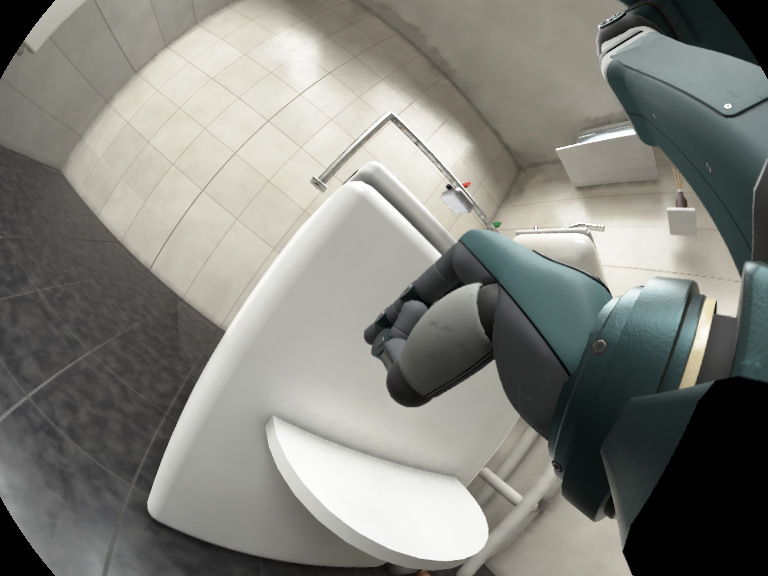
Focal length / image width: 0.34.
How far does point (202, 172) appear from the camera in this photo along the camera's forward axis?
4.036 ft

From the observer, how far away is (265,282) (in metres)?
0.295

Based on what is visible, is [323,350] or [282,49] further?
[282,49]

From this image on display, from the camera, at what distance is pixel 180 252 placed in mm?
1243

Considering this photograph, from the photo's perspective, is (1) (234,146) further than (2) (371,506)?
Yes

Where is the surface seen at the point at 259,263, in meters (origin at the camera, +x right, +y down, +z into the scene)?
(-0.748, -0.147, 1.459)

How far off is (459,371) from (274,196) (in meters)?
1.631

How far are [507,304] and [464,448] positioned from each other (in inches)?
20.09

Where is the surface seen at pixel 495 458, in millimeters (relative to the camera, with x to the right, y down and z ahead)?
(500, 765, 936)

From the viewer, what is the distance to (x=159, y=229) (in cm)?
116.2

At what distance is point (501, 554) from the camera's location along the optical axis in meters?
0.576

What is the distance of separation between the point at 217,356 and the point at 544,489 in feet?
3.109

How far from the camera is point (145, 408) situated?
1.485ft

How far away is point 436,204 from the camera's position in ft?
6.234

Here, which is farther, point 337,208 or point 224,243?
point 224,243

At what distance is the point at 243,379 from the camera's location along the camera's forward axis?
27.3 centimetres

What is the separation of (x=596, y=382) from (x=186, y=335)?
4.511 feet

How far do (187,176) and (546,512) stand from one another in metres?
2.444

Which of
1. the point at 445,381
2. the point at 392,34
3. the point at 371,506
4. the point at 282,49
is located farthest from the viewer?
the point at 392,34

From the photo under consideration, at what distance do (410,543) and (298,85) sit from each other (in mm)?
2129

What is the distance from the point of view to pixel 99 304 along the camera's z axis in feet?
1.831

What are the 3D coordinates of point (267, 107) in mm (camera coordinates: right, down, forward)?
(-760, -1177, 1320)

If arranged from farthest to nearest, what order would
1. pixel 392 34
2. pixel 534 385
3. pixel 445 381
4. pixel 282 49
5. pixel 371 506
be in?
pixel 392 34 > pixel 282 49 > pixel 371 506 > pixel 445 381 > pixel 534 385
